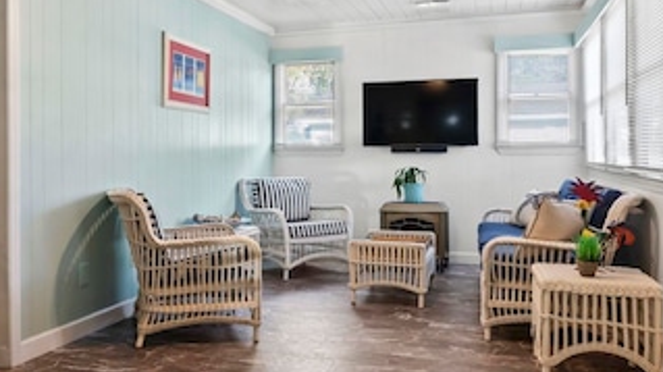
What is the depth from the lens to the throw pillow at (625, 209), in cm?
318.6
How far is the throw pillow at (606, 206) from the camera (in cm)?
370.0
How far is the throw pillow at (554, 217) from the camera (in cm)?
355.9
